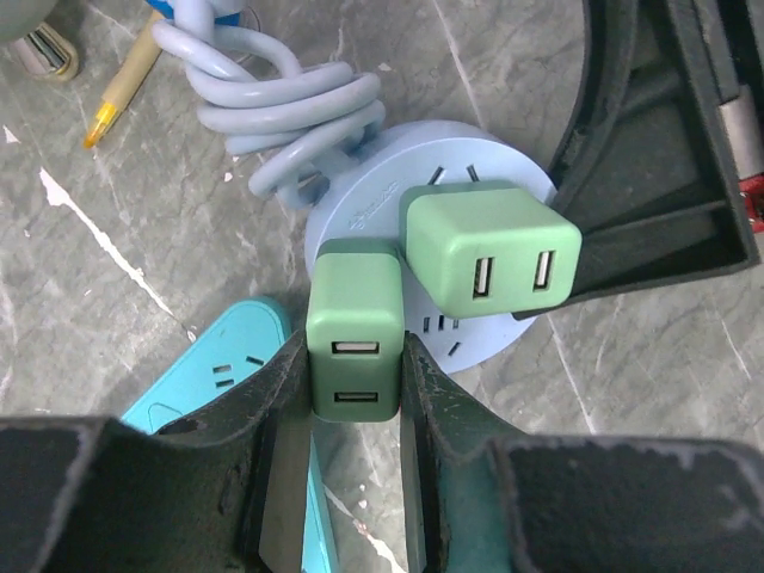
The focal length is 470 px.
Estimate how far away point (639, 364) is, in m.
0.222
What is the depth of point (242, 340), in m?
0.200
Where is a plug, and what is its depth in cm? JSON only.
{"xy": [490, 251], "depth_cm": 12.8}
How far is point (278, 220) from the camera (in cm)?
23.0
